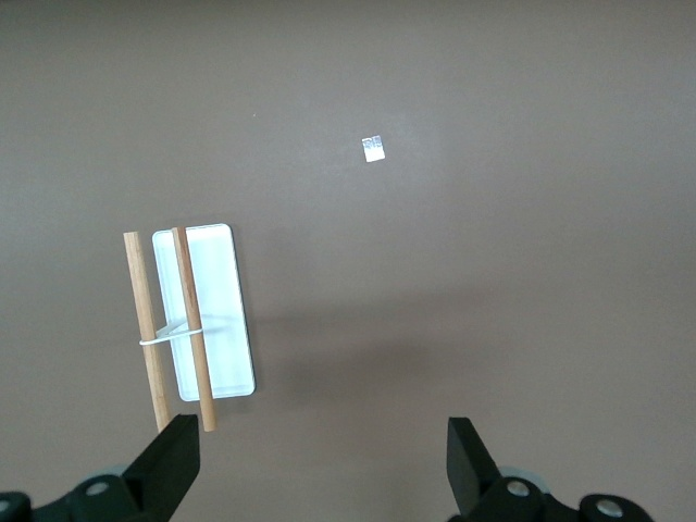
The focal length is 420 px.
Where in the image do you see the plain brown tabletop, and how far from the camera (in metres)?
[489, 272], 0.566 metres

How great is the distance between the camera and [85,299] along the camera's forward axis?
575mm

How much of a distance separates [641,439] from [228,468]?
58.9cm

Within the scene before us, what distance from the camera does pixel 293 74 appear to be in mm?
538

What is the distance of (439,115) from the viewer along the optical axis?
0.543 m

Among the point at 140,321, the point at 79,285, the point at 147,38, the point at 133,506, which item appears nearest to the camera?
the point at 133,506

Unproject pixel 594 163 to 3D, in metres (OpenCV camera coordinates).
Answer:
(0.318, -0.134, 0.548)

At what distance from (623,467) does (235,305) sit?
59.6cm

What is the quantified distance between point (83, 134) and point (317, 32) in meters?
0.333

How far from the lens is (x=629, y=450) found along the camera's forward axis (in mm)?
595

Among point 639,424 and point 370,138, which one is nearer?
point 370,138

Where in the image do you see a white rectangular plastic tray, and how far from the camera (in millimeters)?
(223,315), 573 millimeters

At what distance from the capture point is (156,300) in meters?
0.574

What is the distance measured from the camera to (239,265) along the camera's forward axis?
568mm

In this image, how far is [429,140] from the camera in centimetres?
54.6

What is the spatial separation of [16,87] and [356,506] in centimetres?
73.1

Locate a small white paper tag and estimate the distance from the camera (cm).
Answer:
[374, 148], 54.8 cm

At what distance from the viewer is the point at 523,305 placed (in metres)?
0.571

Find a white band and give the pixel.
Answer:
(169, 335)

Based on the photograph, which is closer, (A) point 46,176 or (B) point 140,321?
(B) point 140,321

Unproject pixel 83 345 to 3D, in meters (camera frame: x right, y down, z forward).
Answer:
(-0.374, 0.111, 0.582)
